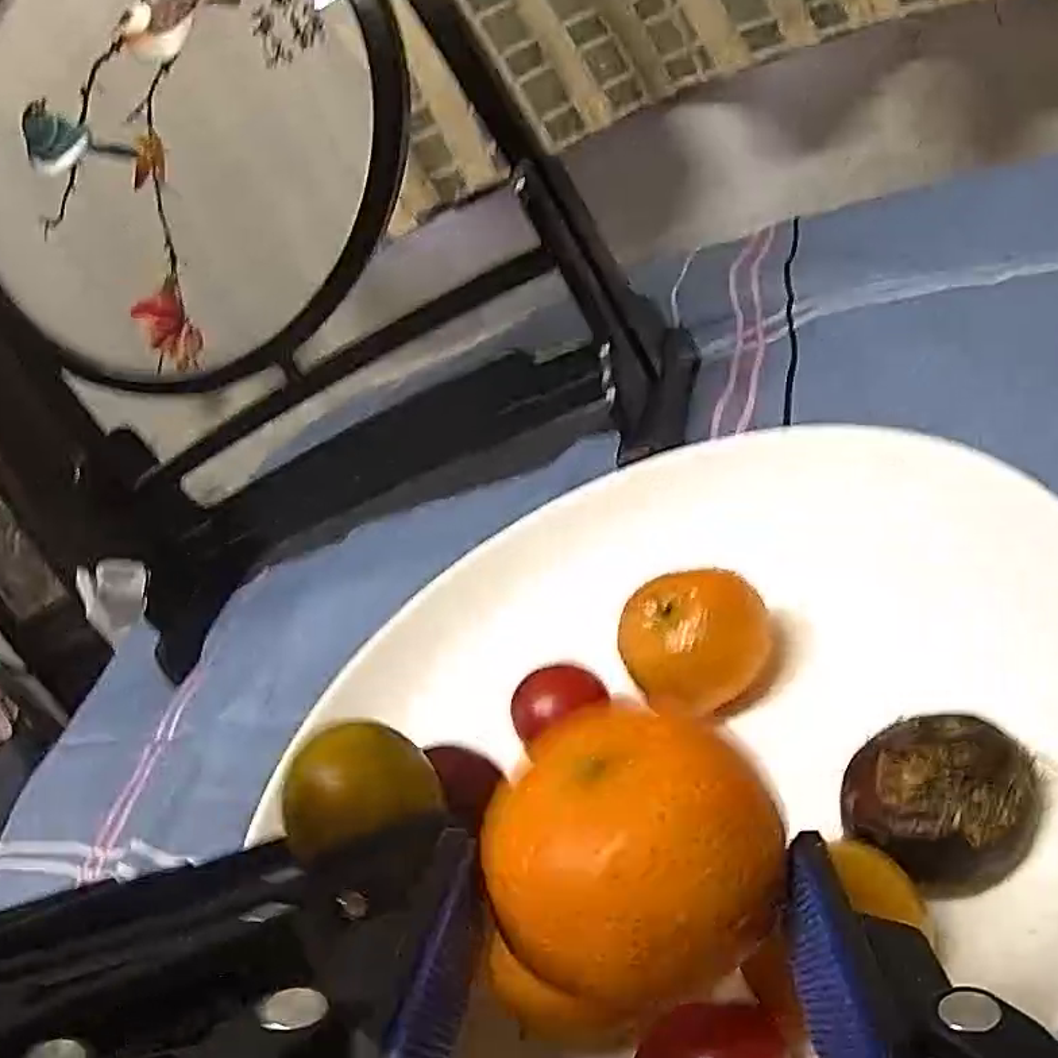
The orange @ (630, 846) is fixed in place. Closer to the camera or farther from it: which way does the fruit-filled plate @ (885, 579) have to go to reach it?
closer
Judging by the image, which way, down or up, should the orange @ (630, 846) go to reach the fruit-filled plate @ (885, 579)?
up
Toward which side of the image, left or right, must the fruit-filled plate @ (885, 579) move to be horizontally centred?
left
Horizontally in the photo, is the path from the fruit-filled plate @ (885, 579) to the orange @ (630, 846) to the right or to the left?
left
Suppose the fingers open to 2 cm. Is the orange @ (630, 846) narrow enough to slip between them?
no
